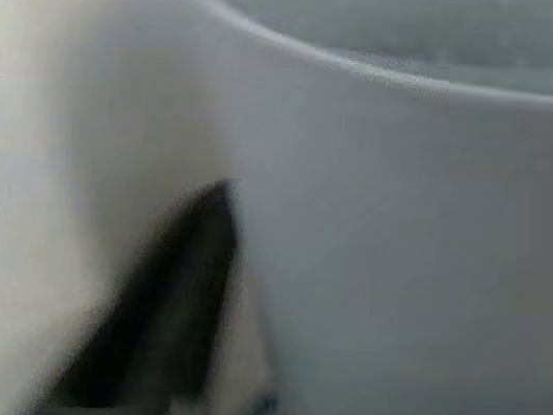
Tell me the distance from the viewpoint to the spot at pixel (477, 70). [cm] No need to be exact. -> 12
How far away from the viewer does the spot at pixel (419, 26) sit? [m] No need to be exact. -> 0.12
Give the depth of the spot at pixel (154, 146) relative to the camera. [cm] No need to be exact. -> 10
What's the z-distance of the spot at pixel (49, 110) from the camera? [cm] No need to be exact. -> 9
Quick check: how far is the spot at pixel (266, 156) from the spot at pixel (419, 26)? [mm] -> 60
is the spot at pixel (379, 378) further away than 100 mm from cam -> No
